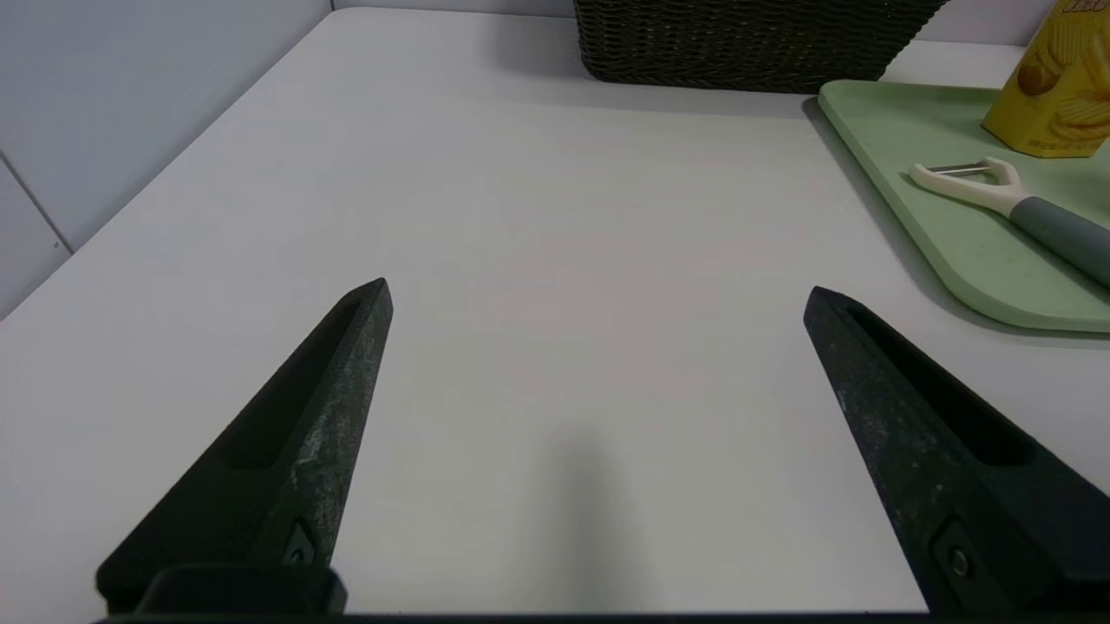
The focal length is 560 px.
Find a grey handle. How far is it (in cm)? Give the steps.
Pixel: (1061, 230)
Endpoints: (1057, 253), (1081, 216)
Span in pixels = √((1081 − 1057)² + (253 − 216)²) = 44 px
Real span ≈ 2.2 cm
Depth = focal length × real span ÷ span in pixels = 560 × 2.2 ÷ 44 = 28.0 cm
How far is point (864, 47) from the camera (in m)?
0.409
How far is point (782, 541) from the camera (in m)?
0.179
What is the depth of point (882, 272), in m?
0.282
